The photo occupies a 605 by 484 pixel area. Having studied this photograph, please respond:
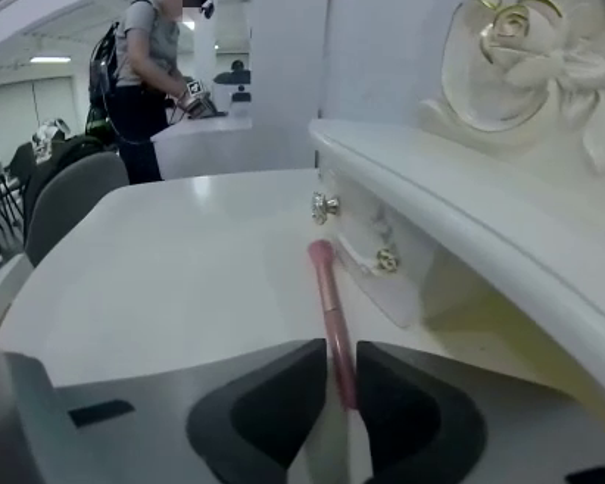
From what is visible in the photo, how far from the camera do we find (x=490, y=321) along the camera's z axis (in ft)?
0.370

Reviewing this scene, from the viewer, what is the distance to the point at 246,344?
0.122m

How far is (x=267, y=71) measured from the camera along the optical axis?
63.4 cm

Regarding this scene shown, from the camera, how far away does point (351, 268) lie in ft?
0.494

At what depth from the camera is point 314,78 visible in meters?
0.667

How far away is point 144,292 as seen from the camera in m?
0.152

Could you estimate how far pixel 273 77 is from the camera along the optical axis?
648 millimetres

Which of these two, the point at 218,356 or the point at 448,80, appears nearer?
the point at 218,356

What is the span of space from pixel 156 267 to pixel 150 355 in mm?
81

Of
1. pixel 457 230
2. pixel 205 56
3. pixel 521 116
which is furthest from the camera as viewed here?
pixel 205 56

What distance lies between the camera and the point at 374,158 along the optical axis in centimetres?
10.4

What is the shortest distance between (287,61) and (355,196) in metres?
0.766

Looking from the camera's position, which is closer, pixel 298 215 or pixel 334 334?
pixel 334 334

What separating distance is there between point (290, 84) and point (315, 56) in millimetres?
131

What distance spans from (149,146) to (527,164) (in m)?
0.965

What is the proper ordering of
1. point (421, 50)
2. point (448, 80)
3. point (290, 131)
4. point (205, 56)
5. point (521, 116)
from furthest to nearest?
point (205, 56) > point (290, 131) > point (421, 50) > point (448, 80) > point (521, 116)

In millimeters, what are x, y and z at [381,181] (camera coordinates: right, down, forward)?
(34, -26, 89)

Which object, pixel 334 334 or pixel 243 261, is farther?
pixel 243 261

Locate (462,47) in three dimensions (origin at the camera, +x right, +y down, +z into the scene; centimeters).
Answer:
(13.3, -17.2, 12.2)

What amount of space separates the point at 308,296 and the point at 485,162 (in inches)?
6.16

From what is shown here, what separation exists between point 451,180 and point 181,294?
6.98 inches

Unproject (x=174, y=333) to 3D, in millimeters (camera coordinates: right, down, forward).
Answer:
(-80, 56, 127)

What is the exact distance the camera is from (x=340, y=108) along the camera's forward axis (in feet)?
1.860
